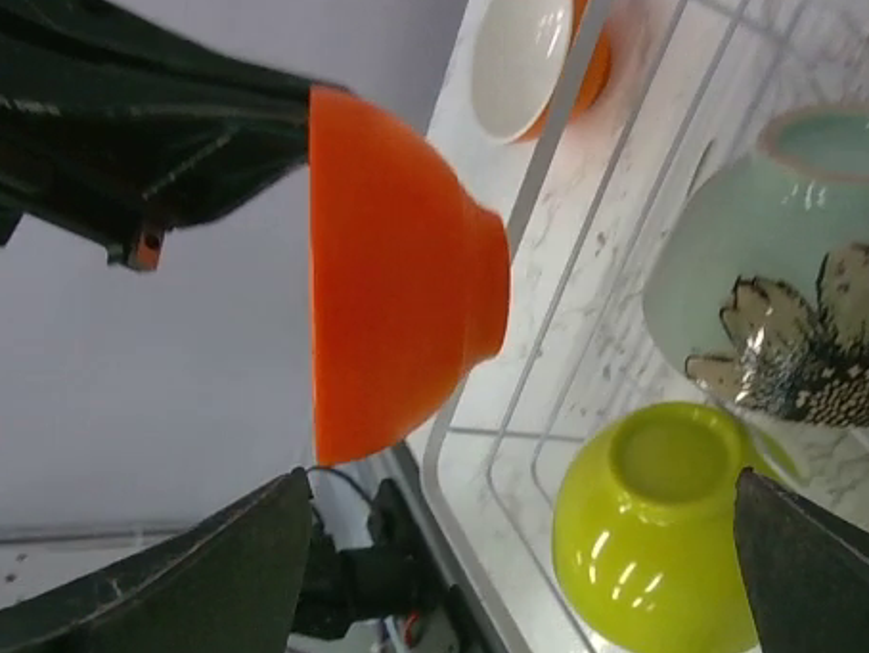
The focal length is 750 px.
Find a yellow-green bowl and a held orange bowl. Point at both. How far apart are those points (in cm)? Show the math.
Yellow-green bowl: at (668, 529), depth ≈ 26.7 cm
Held orange bowl: at (401, 270), depth ≈ 19.1 cm
Offset in the image plane ≈ 11.5 cm
Depth offset = 26.7 - 19.1 = 7.6 cm
Total distance = √(offset in the image plane² + depth offset²) = √(11.5² + 7.6²) = 13.8 cm
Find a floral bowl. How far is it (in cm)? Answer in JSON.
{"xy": [841, 299], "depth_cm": 21.0}
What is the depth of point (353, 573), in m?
0.618
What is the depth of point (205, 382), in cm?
82.4
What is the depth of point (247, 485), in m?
0.943
